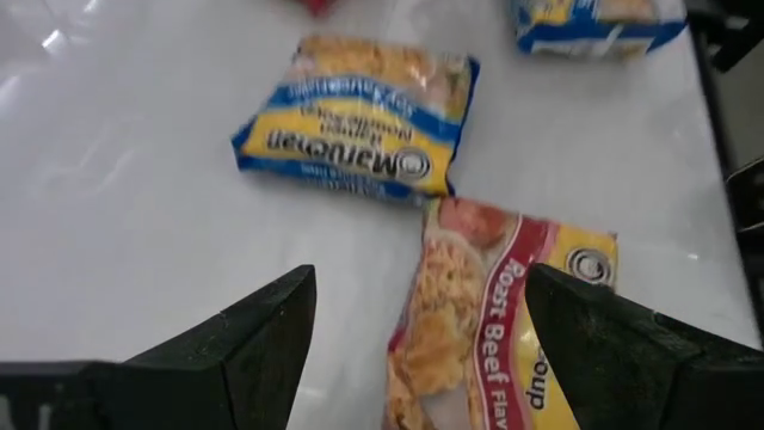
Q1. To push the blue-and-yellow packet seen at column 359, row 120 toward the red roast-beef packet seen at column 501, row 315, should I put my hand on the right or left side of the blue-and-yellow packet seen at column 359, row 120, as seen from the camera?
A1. left

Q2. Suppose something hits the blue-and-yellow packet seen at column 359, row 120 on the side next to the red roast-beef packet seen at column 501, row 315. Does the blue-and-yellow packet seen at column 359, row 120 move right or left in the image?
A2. left

